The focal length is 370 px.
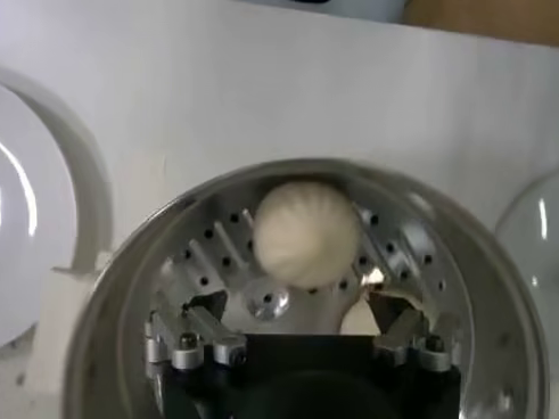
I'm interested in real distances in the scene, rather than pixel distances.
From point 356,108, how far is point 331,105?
29 mm

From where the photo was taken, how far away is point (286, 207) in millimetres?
246

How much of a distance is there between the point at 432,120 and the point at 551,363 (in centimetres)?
34.5

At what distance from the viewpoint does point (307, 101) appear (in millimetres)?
424

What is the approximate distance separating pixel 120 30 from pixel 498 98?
438mm

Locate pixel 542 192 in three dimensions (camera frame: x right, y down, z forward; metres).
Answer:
(0.318, -0.020, 0.446)

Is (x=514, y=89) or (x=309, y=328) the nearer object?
(x=309, y=328)

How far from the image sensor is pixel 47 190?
40.2 centimetres

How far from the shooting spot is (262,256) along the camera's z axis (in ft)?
0.836

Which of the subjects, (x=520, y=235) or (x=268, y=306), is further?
(x=520, y=235)

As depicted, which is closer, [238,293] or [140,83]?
[238,293]

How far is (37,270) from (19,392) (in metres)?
0.153

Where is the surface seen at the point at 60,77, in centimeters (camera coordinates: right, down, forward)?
(-23.9, -14.3, 40.5)

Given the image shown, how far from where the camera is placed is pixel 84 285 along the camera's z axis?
0.231 metres

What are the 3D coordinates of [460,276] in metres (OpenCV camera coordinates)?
(0.142, 0.052, 0.291)

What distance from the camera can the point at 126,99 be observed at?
0.411 m

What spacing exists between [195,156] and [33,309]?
0.246 m

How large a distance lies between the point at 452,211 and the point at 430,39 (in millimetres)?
298

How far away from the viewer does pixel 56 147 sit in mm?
390

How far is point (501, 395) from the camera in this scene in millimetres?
270

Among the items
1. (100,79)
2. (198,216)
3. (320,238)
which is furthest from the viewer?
(100,79)

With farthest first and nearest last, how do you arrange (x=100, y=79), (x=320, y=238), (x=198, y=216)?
(x=100, y=79)
(x=198, y=216)
(x=320, y=238)

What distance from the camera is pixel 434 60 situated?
1.412 feet
